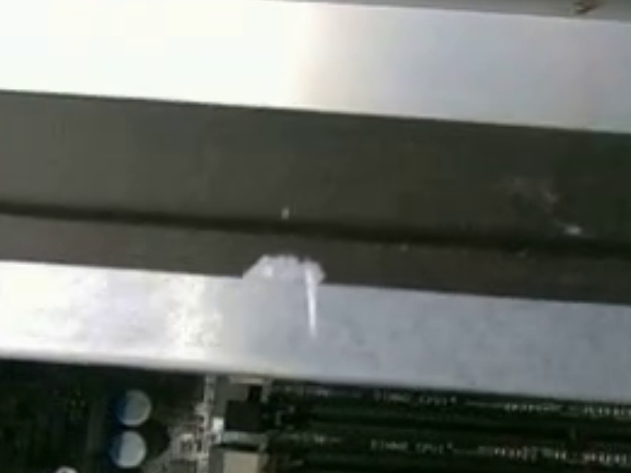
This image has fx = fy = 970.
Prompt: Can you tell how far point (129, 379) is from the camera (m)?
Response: Maybe 0.221 m.

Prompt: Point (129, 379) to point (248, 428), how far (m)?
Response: My estimate is 0.035 m.

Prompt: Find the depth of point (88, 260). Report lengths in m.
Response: It's 0.070 m away.

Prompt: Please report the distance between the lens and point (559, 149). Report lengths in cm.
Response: Roughly 6.5 cm from the viewpoint.

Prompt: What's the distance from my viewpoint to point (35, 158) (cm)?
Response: Roughly 7.0 cm.

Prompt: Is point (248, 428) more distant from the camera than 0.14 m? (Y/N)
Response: Y

